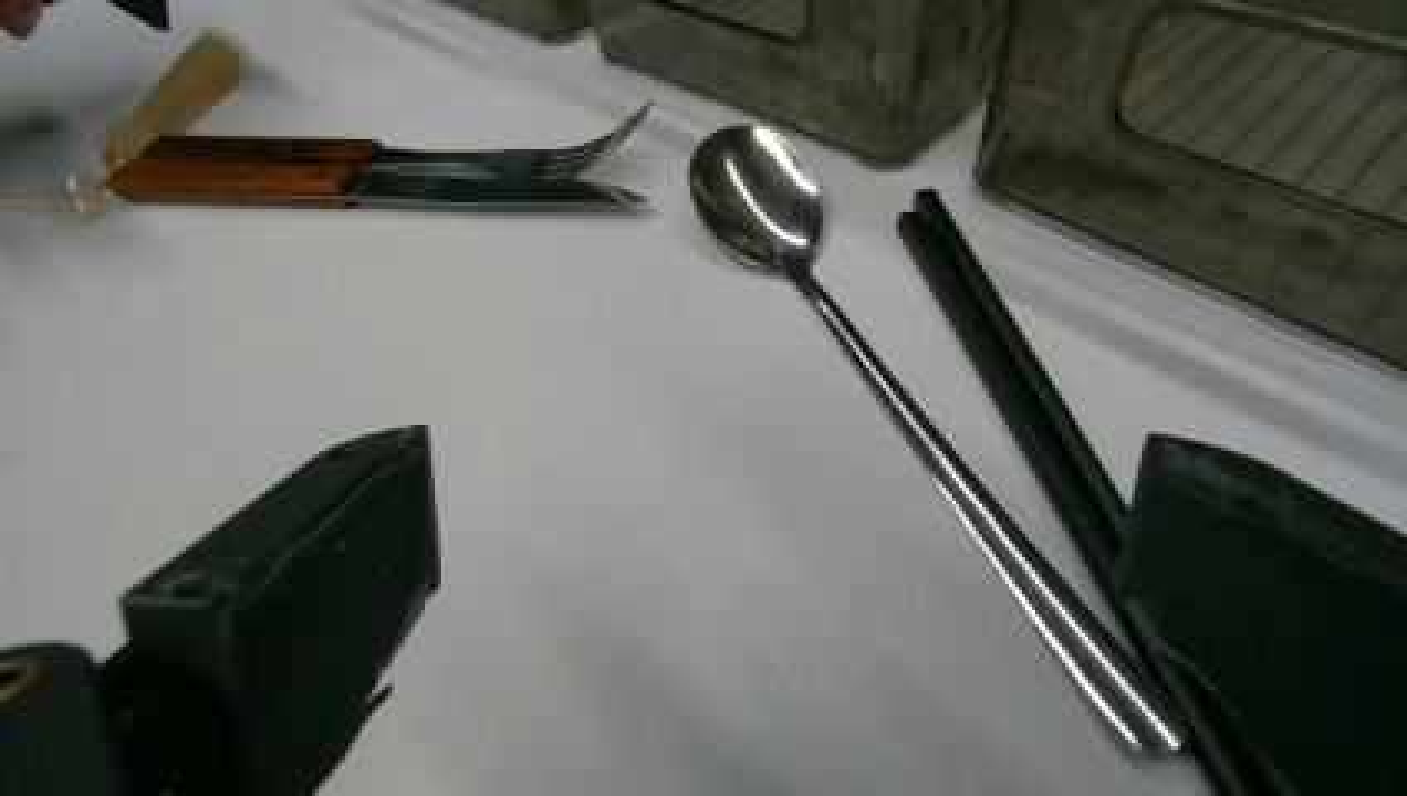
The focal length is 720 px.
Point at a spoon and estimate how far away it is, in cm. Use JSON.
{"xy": [754, 190], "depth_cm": 20.3}
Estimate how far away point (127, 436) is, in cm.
19.0
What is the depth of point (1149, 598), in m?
0.081
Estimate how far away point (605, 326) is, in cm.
19.5
